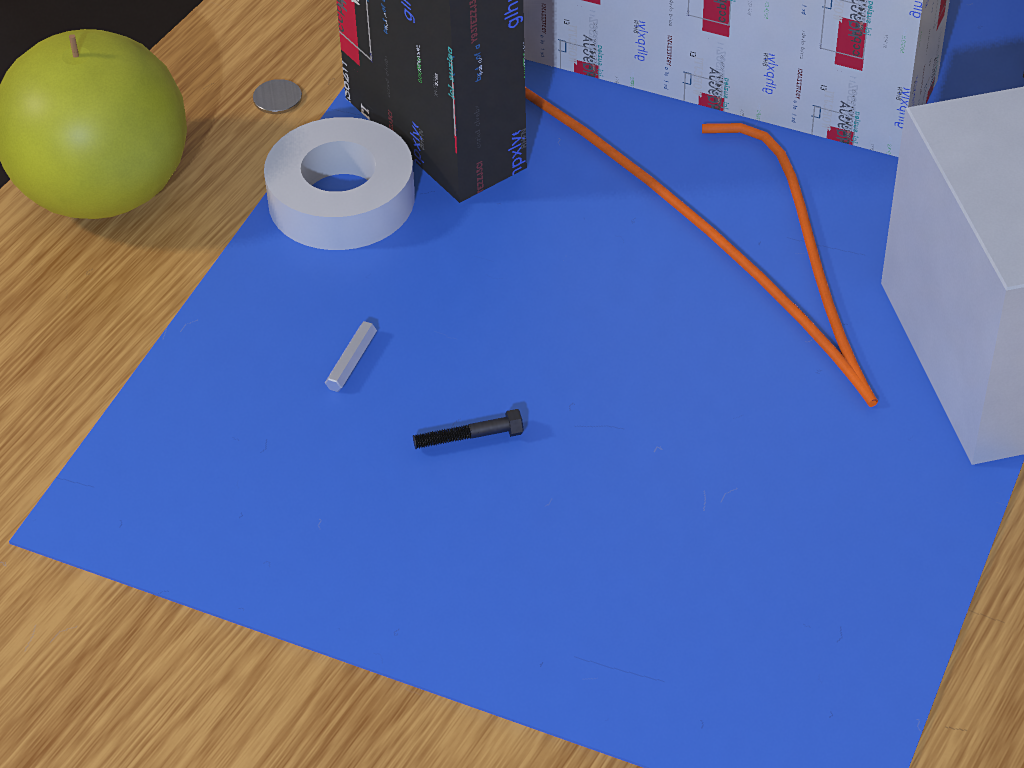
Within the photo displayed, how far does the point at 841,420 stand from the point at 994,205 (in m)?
0.11

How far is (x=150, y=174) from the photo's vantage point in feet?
3.14

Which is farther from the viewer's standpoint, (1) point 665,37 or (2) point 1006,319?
(1) point 665,37

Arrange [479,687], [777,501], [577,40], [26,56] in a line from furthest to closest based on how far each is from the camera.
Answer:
1. [577,40]
2. [26,56]
3. [777,501]
4. [479,687]

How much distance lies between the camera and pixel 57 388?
36.31 inches

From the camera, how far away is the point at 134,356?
3.062 feet

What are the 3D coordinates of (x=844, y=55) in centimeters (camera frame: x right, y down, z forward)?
(14.1, -13.9, 97.5)

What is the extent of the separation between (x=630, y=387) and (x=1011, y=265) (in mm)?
167

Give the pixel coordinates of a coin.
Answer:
(277, 96)

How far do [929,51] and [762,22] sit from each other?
0.245ft

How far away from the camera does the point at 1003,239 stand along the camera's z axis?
2.721 ft

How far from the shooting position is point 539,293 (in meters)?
0.95

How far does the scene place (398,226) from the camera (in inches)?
38.50

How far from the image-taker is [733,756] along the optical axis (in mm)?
797

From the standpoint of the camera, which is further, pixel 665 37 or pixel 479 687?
pixel 665 37

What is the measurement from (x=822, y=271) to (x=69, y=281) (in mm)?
314

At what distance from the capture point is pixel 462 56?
0.93m

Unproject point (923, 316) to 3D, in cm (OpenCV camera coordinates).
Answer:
(16.2, -2.7, 90.6)
